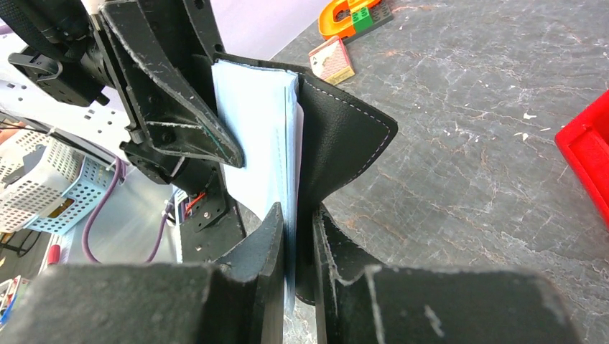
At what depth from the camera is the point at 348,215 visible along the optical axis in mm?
368

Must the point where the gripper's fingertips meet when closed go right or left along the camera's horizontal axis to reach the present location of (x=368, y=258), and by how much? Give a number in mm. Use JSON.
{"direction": "right", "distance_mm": 19}

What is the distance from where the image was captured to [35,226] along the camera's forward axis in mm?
736

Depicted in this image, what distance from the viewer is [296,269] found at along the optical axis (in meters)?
0.132

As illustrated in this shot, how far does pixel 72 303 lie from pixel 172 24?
22.1 centimetres

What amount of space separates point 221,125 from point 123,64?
7.4cm

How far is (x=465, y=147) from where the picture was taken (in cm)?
33.2

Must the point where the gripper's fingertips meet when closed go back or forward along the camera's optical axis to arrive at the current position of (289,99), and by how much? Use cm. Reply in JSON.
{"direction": "back", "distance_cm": 3.0}

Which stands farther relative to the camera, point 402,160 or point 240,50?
point 240,50

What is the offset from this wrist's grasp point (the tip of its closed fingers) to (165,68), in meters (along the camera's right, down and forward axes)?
(-0.083, -0.081, 0.041)

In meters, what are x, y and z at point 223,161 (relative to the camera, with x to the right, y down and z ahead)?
(-0.053, -0.008, 0.208)

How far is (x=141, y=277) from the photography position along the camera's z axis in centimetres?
3.3

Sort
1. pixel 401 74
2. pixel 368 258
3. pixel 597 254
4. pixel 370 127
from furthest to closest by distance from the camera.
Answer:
pixel 401 74
pixel 597 254
pixel 370 127
pixel 368 258

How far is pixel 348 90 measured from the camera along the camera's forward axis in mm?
488

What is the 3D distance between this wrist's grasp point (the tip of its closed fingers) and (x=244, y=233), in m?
0.320

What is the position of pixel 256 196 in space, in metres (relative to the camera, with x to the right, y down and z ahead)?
(-0.029, 0.015, 0.194)

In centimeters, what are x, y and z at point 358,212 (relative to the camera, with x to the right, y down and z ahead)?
(6.5, 4.6, 36.3)

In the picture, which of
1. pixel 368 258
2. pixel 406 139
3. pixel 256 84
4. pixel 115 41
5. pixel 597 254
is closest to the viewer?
pixel 368 258

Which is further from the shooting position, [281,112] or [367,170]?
[367,170]

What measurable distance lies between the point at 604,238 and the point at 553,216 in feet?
0.108

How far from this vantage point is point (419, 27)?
0.476 metres

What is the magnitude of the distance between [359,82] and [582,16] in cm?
26.4

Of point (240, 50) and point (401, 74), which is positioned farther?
point (240, 50)

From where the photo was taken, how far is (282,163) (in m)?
0.123

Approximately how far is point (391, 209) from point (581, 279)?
0.532 ft

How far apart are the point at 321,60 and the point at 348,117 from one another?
454 mm

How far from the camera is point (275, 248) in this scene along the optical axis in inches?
3.62
